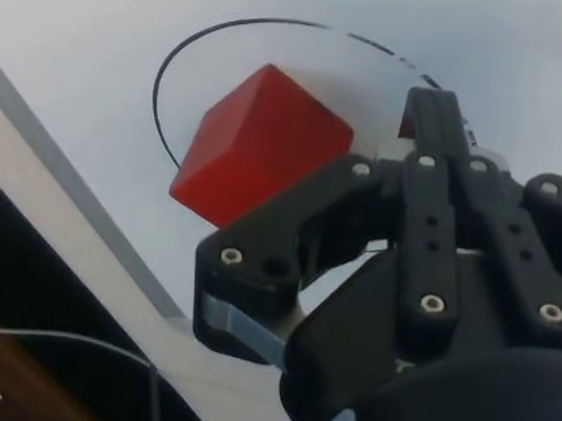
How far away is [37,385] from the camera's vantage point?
0.862m

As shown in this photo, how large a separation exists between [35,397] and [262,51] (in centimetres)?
66.8

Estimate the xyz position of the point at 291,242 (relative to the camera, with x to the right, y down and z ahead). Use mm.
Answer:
(2, 6, 161)

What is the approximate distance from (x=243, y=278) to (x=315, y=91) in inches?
7.96

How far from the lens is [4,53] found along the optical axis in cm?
38.4

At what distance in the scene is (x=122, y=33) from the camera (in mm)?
350

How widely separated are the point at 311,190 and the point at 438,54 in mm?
151

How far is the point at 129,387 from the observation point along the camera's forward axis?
2.943ft

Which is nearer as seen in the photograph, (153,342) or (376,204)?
(376,204)

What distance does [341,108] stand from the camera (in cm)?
34.6

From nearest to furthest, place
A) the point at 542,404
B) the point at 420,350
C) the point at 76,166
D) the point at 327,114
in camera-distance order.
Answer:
the point at 542,404
the point at 420,350
the point at 327,114
the point at 76,166

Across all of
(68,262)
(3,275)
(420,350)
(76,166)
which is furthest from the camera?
(3,275)

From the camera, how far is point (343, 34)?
1.030 feet

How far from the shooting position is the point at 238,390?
0.642 metres

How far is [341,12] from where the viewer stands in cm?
30.6

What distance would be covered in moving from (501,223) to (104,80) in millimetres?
256

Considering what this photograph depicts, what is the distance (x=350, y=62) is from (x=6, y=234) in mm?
455

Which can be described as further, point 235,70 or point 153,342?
point 153,342

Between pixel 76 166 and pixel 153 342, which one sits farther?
pixel 153 342

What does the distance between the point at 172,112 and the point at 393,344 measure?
0.864 ft

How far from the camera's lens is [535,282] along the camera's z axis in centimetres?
14.2

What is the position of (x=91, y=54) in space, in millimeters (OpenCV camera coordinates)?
(-82, -67, 366)

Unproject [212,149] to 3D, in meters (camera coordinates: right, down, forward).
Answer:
(-0.026, -0.023, 0.318)
